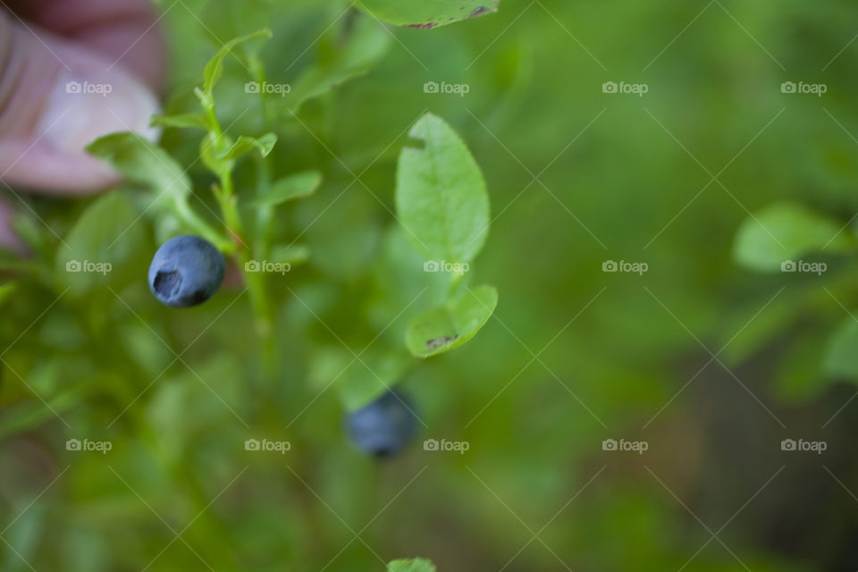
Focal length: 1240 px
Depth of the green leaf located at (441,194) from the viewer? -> 12.8 centimeters
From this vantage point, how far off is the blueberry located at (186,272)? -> 13.1 centimeters
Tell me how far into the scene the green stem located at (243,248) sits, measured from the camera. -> 13.4 centimeters
